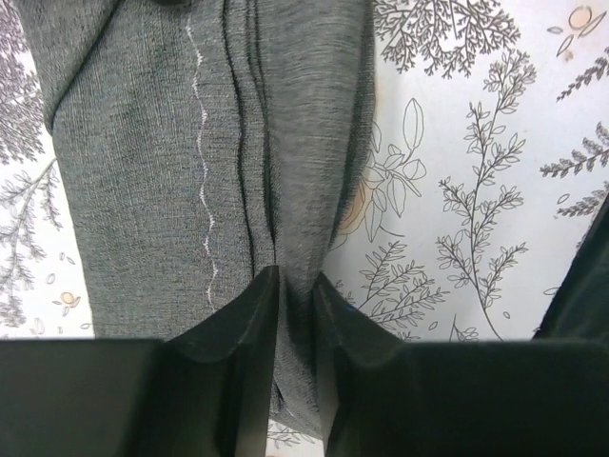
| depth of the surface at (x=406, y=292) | 7.0 inches. |
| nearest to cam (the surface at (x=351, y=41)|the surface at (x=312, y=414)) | The surface at (x=351, y=41). |
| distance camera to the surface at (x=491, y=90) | 5.8 inches. |
